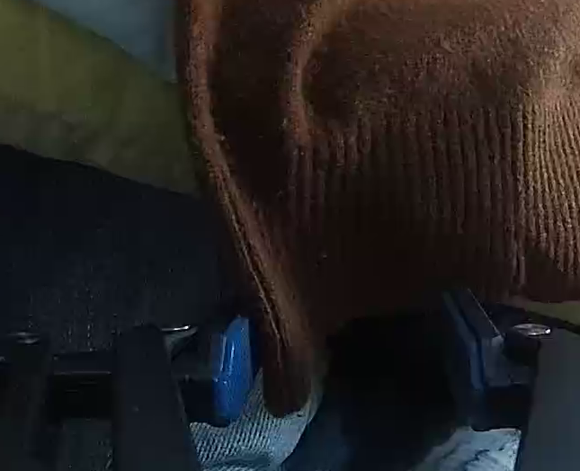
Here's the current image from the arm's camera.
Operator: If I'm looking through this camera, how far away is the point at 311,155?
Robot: Approx. 137mm
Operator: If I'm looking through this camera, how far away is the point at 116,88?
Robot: Approx. 138mm
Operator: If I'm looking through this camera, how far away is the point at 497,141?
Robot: Approx. 157mm
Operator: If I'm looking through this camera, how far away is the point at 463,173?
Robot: Approx. 153mm
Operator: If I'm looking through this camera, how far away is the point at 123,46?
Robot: Approx. 132mm
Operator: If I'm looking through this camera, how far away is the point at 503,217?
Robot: Approx. 158mm
